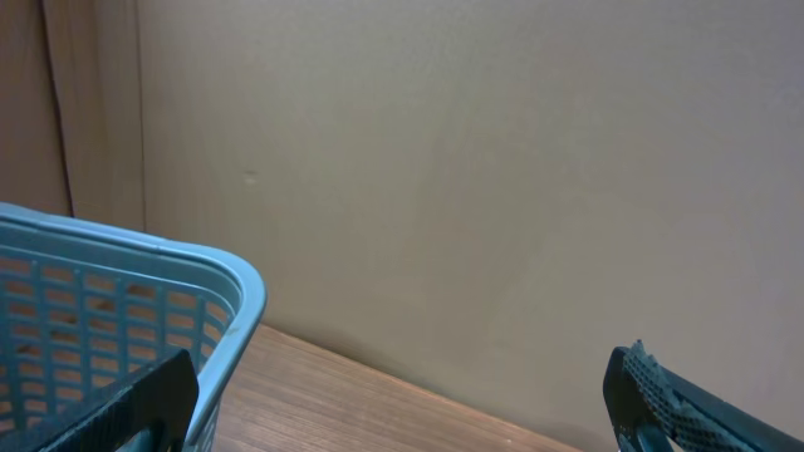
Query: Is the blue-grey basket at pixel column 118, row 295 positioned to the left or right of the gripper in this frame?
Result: left
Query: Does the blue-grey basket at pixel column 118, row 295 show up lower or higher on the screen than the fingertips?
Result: higher
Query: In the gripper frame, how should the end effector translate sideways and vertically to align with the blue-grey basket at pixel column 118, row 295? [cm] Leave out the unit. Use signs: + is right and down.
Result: [-25, 14]
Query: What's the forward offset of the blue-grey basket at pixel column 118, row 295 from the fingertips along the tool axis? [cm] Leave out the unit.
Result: 22
